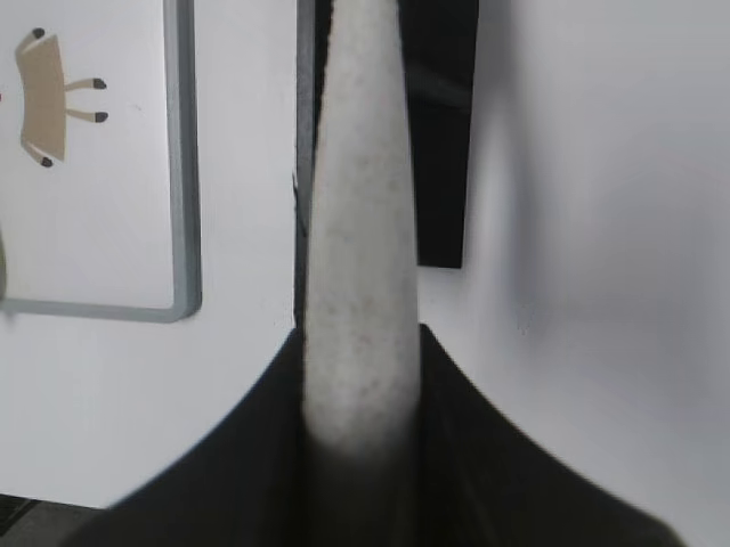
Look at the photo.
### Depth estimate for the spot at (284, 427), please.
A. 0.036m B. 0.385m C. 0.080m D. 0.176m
C.

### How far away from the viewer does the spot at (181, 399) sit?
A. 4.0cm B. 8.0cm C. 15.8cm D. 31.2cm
D.

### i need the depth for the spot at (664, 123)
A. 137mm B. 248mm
B.

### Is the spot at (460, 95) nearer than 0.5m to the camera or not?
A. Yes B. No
A.

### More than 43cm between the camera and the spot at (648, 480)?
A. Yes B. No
B.

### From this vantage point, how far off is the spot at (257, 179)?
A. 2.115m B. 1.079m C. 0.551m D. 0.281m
D.

